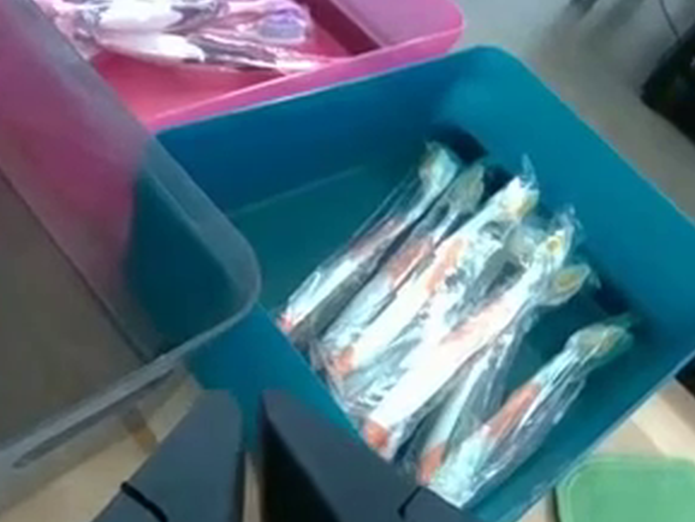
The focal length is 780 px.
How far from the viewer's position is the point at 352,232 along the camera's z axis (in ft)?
1.327

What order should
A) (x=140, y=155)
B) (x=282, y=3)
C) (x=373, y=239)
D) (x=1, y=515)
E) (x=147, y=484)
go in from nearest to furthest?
(x=147, y=484) < (x=1, y=515) < (x=140, y=155) < (x=373, y=239) < (x=282, y=3)

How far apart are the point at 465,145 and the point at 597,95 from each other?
2.306 m

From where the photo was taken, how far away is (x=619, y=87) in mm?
2732

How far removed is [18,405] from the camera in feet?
0.874

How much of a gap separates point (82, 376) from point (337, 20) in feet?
1.014

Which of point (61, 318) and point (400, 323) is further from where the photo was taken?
point (400, 323)

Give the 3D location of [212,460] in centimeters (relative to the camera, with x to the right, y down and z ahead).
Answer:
(-1.4, 2.1, 8.0)

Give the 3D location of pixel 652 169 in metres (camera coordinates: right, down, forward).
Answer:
(0.860, -0.260, 2.487)

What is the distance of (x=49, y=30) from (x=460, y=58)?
0.760ft

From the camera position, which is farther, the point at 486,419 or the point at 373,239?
the point at 373,239

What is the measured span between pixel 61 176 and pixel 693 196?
96.71 inches

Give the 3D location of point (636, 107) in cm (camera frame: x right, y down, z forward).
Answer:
(88.0, -47.9, 269.5)

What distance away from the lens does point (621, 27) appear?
3.027m

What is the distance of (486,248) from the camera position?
1.325 ft

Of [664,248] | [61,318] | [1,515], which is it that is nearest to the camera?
[1,515]

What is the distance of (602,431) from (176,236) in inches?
6.70

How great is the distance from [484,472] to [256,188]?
164 mm

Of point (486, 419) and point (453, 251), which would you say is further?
point (453, 251)

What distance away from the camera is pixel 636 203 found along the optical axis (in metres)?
0.434

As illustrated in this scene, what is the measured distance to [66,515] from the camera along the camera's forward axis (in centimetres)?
25.2

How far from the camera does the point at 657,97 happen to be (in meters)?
2.764

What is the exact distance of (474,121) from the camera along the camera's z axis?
473 millimetres
